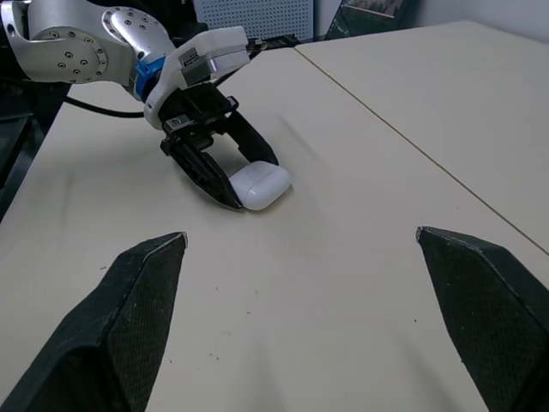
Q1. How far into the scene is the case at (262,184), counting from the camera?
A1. Close to 0.283 m.

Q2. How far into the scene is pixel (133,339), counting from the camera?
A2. Close to 0.065 m.

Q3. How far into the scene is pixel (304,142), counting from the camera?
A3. Close to 0.367 m.

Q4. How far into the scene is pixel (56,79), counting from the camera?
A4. Close to 0.289 m.

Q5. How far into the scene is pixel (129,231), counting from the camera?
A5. Close to 0.280 m.

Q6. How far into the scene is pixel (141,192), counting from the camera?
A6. Close to 0.317 m.

